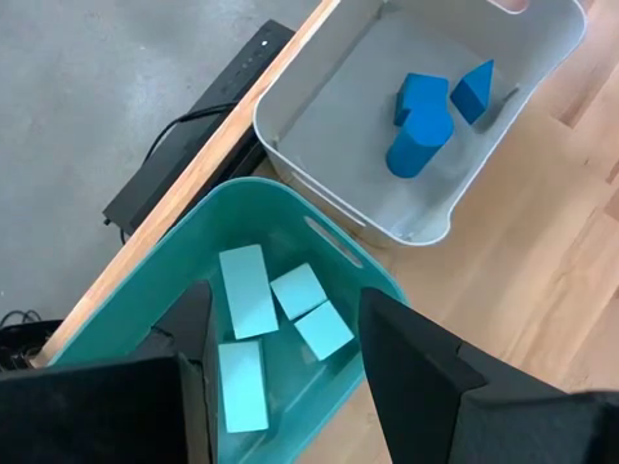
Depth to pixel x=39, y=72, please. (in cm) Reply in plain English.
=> Pixel x=39, y=72 appears at a camera distance of 121.3 cm.
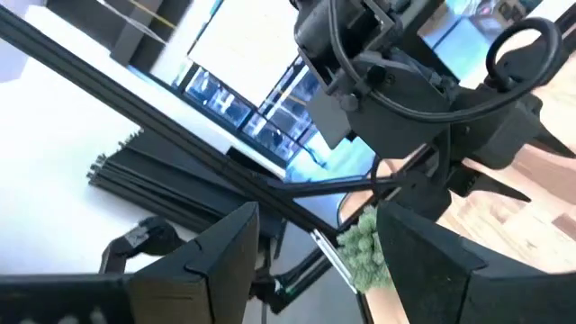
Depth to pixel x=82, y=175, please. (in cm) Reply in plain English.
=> Pixel x=82, y=175 appears at a camera distance of 231.1 cm.
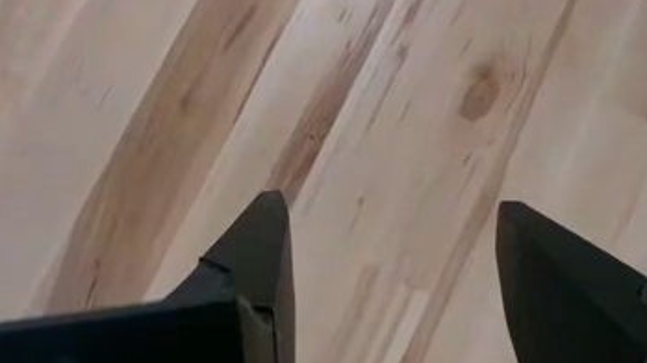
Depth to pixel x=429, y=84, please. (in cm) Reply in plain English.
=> Pixel x=429, y=84 appears at a camera distance of 31.1 cm.
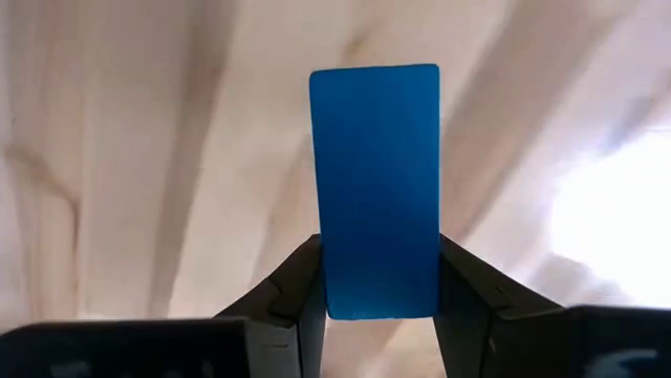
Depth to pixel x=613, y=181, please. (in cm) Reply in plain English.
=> Pixel x=613, y=181 appears at a camera distance of 16.7 cm.
